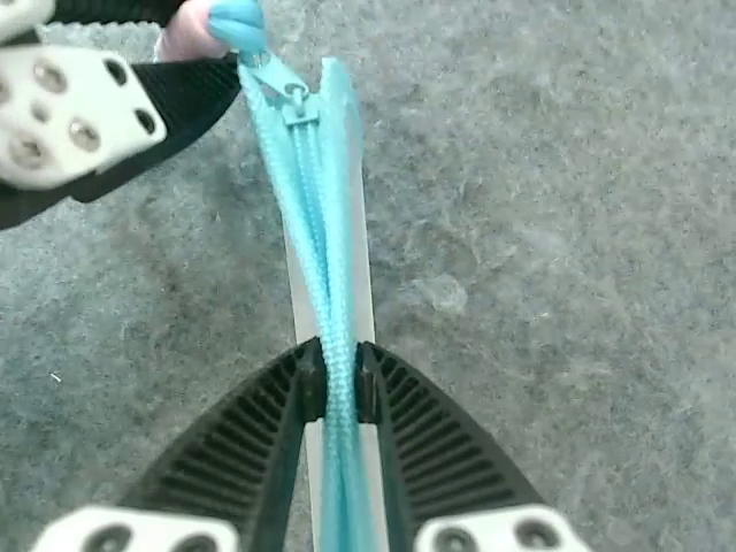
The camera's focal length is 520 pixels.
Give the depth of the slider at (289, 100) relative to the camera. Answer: 5.5 inches
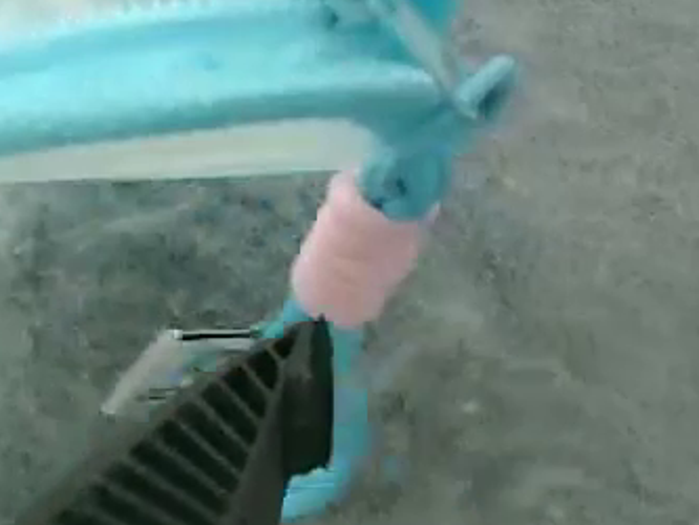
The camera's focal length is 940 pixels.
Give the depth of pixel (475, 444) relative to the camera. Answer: 11.6 inches
